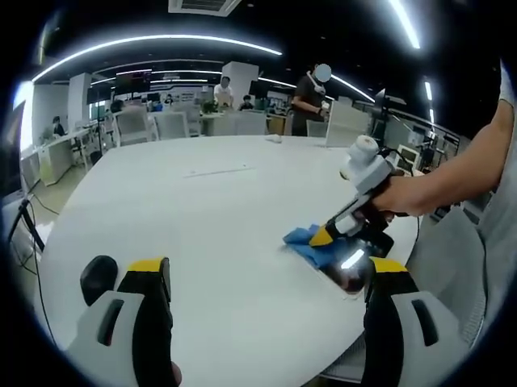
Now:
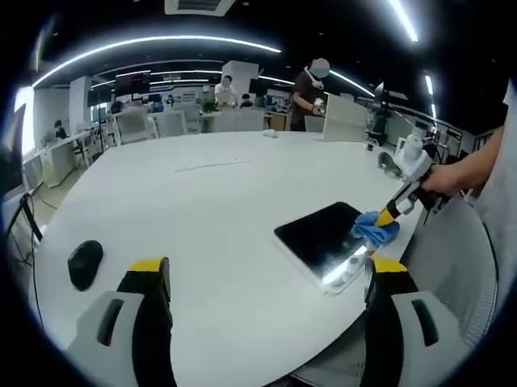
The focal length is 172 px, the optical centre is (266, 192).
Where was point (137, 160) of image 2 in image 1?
[140, 164]
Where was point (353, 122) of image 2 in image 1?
[354, 127]
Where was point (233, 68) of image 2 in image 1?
[232, 69]
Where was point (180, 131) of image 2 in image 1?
[181, 132]
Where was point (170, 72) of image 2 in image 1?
[169, 72]
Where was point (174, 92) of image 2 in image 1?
[173, 91]
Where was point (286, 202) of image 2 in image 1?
[298, 213]
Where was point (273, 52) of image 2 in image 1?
[274, 54]
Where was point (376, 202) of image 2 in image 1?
hidden
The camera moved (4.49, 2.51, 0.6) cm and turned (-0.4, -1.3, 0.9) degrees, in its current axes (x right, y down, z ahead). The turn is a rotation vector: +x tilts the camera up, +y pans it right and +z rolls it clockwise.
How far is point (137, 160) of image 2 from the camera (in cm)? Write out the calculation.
Match in image 1: (140, 164)
Lens distortion: too large to triangulate
Estimated depth ≈ 68.2 cm
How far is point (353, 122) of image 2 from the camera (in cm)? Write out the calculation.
Match in image 1: (354, 127)
Lens distortion: too large to triangulate
Estimated depth ≈ 137.8 cm
